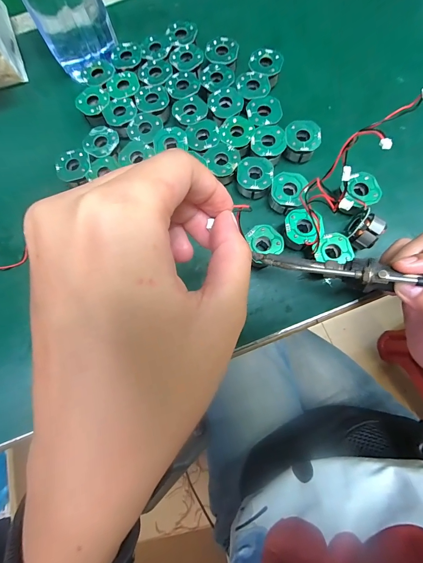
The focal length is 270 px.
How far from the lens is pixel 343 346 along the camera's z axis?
0.957 m

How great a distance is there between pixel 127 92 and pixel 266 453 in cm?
44.2

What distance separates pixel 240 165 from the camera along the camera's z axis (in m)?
0.235

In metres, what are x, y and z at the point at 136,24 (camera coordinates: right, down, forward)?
(-0.079, -0.272, 0.289)

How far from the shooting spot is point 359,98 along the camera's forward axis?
270 millimetres

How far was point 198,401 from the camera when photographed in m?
0.086

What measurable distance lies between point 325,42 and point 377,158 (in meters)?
0.144

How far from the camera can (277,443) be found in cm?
36.1

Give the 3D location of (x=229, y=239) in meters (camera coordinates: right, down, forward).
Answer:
(0.007, -0.017, 0.108)

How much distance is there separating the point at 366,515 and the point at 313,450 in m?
0.181

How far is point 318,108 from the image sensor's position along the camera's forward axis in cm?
26.9

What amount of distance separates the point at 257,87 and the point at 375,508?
35.0 centimetres

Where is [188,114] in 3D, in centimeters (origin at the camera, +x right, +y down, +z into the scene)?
(-2.1, -15.3, 25.0)

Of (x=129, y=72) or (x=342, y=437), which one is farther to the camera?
(x=342, y=437)

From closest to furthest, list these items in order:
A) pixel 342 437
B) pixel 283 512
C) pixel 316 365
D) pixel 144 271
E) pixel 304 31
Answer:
pixel 144 271, pixel 283 512, pixel 304 31, pixel 342 437, pixel 316 365

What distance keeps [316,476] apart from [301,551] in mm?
47

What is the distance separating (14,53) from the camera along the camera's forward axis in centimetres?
27.9

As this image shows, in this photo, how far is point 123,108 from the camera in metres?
0.252

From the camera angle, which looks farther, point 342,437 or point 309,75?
point 342,437

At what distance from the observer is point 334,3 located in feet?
0.977

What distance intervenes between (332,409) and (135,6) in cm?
54.3

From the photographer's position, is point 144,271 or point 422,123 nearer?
point 144,271

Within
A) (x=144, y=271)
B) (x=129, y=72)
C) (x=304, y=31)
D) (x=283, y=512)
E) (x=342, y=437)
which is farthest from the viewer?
(x=342, y=437)
